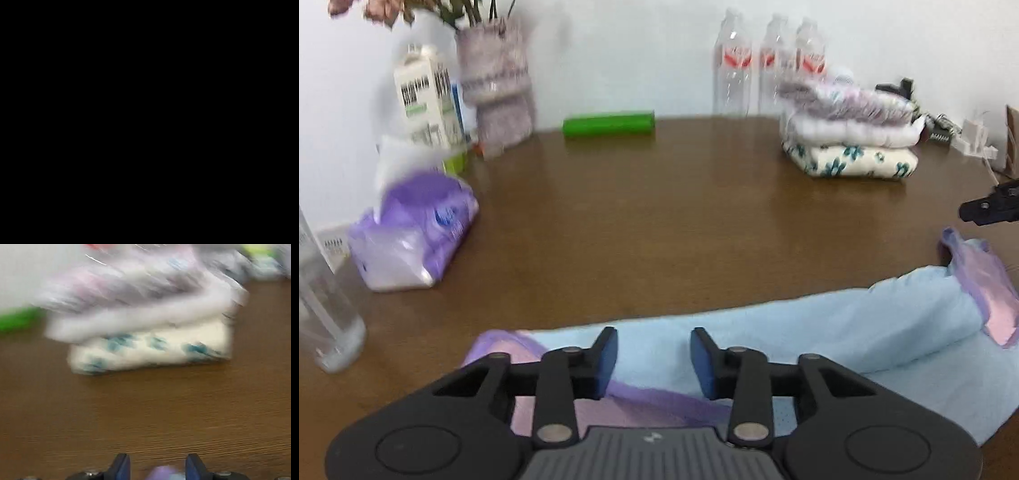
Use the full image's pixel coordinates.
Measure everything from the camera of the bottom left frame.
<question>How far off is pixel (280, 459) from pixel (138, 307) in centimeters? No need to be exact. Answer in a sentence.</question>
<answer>In the real scene, pixel (138, 307) and pixel (280, 459) are separated by 20 cm, point to point.</answer>
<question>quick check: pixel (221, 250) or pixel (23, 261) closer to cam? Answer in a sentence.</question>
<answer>When pixel (221, 250) and pixel (23, 261) are compared by distance to the camera, the closer is pixel (221, 250).</answer>
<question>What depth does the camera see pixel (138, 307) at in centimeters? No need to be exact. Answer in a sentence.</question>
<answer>Pixel (138, 307) has a depth from the camera of 29 cm.</answer>
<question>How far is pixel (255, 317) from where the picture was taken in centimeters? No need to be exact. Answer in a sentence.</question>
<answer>Measured from the camera, pixel (255, 317) is 37 cm away.</answer>
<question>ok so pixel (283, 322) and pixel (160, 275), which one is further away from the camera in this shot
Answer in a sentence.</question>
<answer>Of pixel (283, 322) and pixel (160, 275), the more remote from the camera is pixel (283, 322).</answer>
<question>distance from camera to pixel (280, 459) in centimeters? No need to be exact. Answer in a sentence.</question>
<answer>Pixel (280, 459) lies at roughly 19 cm from the camera.</answer>
